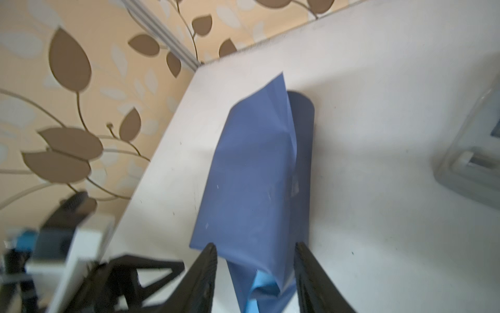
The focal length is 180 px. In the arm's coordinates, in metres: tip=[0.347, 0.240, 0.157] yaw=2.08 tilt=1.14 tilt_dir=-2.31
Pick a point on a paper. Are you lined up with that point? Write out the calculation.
Paper: at (252, 218)
Going straight down, the gripper lands at: (328, 262)
Gap right in the image ~ -0.049 m
Gap up in the image ~ 0.037 m
Image right, in the arm's axes = (cos(yaw), sin(yaw)) = (cos(2.08), sin(2.08)) = (-0.487, 0.873)
Image up, in the arm's axes = (-sin(yaw), cos(yaw)) = (-0.873, -0.487)
Move = gap right * image right + gap up * image up = -0.049 * (-0.487, 0.873) + 0.037 * (-0.873, -0.487) = (-0.008, -0.061) m
Target = tip + move = (0.347, 0.240) + (-0.008, -0.061) = (0.339, 0.179) m
Length of the move = sqrt((-0.008)**2 + (-0.061)**2) = 0.062 m
Lined up (within 0.02 m)? 0.062 >= 0.02, so no
